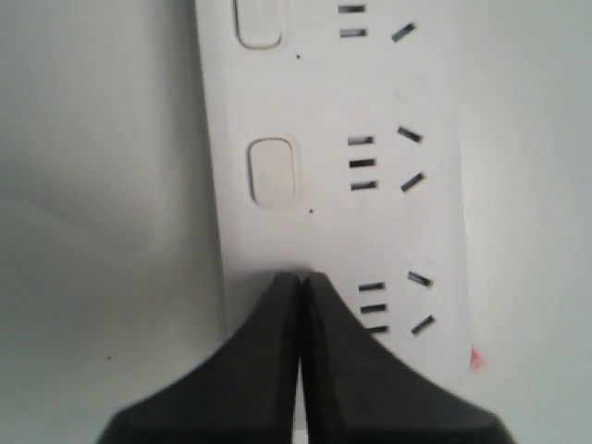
whats the distance to the power strip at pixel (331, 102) from the gripper fingers
Answer in centimetres. Just the number. 6.1
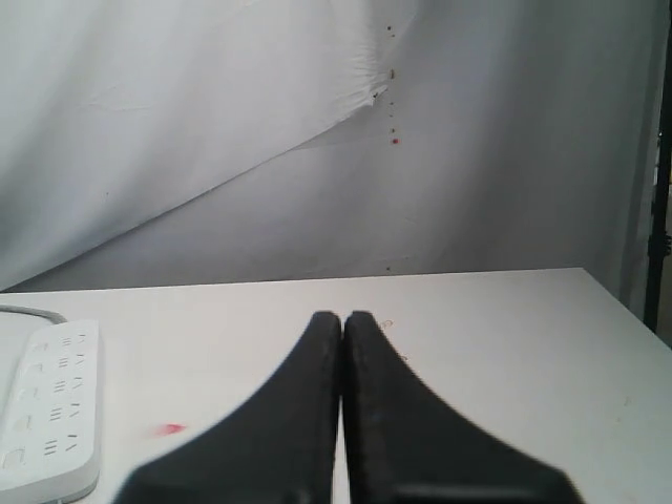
whats the distance to the power strip from the gripper fingers
Answer in centimetres. Just the number. 38.6
